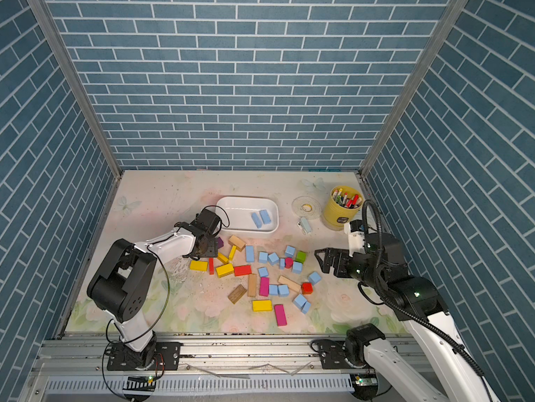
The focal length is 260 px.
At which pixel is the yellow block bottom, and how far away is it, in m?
(258, 305), 0.842 m
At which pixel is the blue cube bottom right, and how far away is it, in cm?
(299, 301), 83.2 cm
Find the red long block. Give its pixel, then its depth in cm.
(239, 270), 91.6 cm
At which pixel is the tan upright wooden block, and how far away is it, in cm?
(252, 283), 88.9 cm
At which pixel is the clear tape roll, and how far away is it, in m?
(306, 207), 1.110 m
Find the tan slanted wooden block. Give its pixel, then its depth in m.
(293, 285), 0.884 m
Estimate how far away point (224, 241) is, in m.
0.988
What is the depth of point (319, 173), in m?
1.269
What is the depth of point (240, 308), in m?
0.844
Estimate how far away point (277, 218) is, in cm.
98.6
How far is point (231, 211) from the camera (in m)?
1.096
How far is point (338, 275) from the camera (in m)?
0.638
